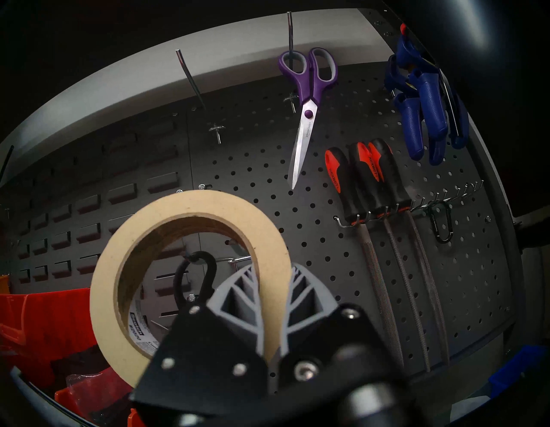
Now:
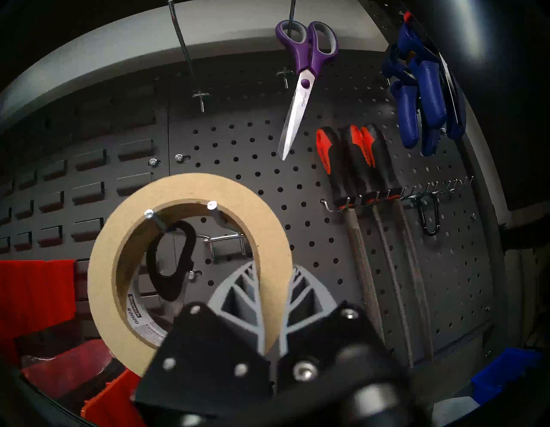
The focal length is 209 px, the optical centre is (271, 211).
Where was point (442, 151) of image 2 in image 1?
[452, 156]
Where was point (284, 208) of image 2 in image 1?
[299, 226]
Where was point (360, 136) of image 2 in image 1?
[367, 153]
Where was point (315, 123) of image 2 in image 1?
[323, 143]
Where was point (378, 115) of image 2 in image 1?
[384, 128]
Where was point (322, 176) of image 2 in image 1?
[333, 194]
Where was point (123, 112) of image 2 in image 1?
[148, 148]
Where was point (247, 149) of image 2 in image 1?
[262, 174]
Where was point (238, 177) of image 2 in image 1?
[255, 200]
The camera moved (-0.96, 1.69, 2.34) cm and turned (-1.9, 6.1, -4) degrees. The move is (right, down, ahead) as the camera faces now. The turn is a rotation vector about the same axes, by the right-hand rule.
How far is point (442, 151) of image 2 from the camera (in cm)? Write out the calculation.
In image 1: (452, 156)
Lens distortion: too large to triangulate
Depth ≈ 30.0 cm
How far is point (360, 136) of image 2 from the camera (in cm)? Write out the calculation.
In image 1: (367, 153)
Lens distortion: small
Without the rotation = (367, 153) rotated by (1.9, -6.1, 4) degrees = (346, 154)
Parallax in y = 154 - 136 = 18 px
Pixels from centre = 154 - 211 = -57 px
Depth = (focal length · move down - pixels from centre · move ahead) / parallax = (209 · 1.69 - (-57) · 2.34) / 18 = (353.21 - (-133.38)) / 18 = 486.59 / 18 = 27.0 cm
